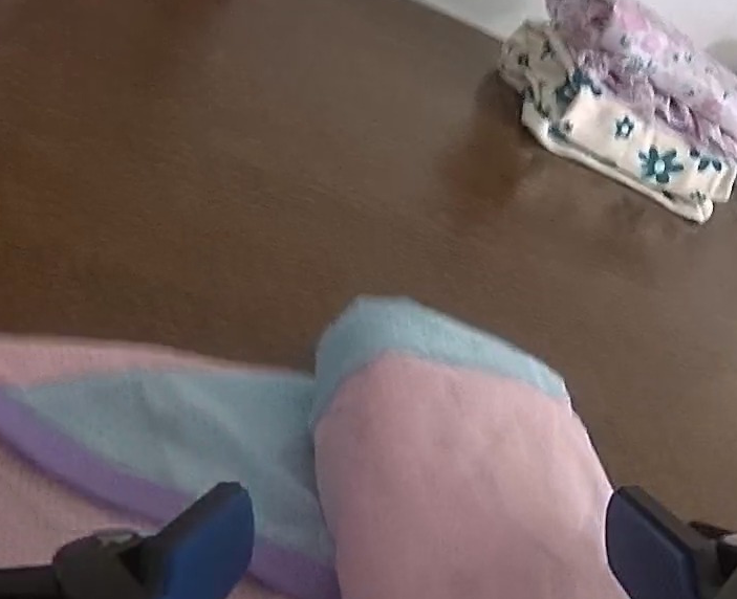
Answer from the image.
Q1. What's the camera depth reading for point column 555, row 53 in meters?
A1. Around 0.514 m.

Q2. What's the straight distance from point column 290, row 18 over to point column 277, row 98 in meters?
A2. Around 0.119 m.

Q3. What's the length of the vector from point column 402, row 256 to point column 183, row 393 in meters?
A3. Around 0.138 m.

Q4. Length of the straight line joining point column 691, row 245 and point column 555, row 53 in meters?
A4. Around 0.163 m.

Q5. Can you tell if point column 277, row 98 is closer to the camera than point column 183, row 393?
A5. No.

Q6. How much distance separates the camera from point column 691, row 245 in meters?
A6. Around 0.500 m.

